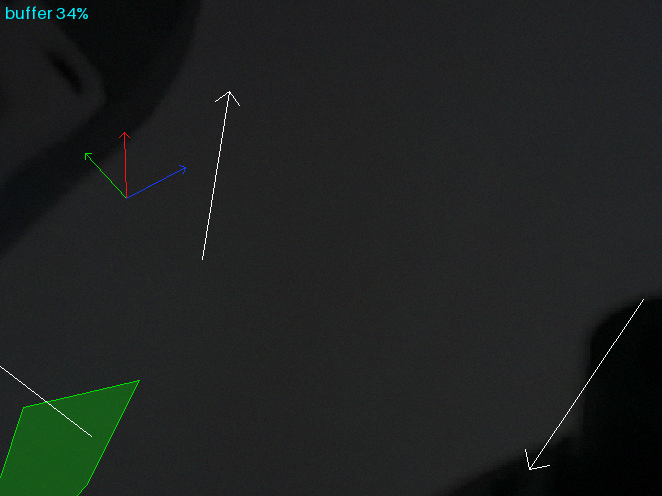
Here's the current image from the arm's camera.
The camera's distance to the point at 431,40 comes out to 253mm.
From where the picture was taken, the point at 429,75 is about 250mm away.
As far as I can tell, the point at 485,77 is 249mm from the camera.
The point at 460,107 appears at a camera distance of 247mm.
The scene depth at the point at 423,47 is 252mm.
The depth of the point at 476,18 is 254mm.
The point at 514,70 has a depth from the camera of 249mm.
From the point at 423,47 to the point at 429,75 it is 11mm.
